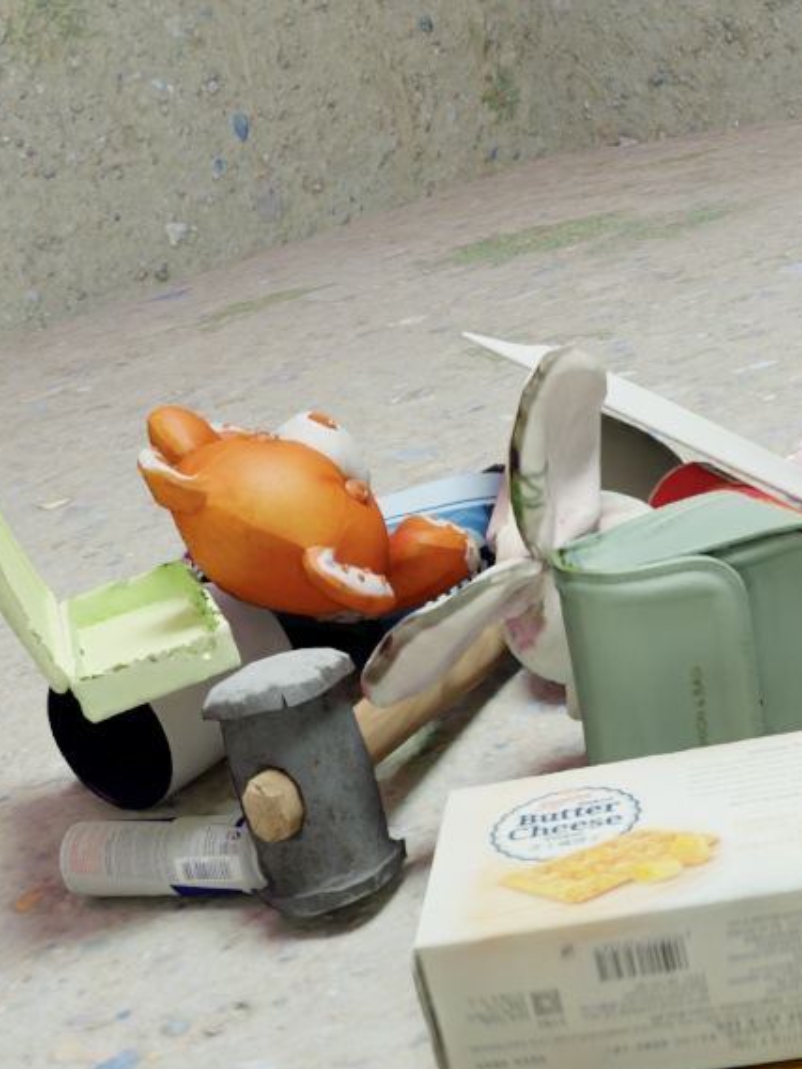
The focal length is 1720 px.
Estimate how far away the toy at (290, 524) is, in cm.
80.1
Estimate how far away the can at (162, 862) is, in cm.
72.1
